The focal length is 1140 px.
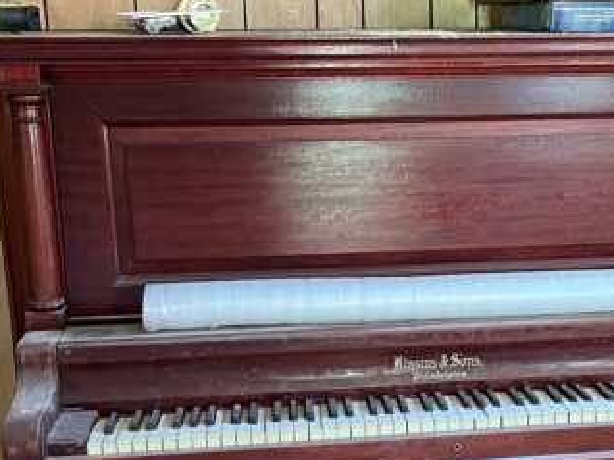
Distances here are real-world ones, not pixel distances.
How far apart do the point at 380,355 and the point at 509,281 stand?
28 cm

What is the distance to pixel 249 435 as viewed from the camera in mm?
1870

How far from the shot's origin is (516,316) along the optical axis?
204cm

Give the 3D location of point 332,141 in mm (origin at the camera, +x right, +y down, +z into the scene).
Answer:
(48, -160, 2124)

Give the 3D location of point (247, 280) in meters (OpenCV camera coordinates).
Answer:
(-0.11, 0.09, 2.13)

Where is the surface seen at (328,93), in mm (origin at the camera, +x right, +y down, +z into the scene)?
(41, -243, 2093)

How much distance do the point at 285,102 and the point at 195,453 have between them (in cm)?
65

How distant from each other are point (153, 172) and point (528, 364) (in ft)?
2.48

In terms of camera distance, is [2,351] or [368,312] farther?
[2,351]

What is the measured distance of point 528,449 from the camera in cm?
187

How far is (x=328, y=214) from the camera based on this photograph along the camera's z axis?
214 centimetres

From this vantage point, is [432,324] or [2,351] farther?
[2,351]

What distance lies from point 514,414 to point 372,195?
508mm

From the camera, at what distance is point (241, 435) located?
1.87m

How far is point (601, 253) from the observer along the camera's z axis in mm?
2169

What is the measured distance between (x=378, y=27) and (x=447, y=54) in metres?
0.53

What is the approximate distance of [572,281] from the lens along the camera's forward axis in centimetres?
207

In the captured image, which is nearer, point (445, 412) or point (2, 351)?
point (445, 412)

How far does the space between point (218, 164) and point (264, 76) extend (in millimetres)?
183

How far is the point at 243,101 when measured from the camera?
2097 mm

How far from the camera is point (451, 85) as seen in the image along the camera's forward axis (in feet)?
6.88
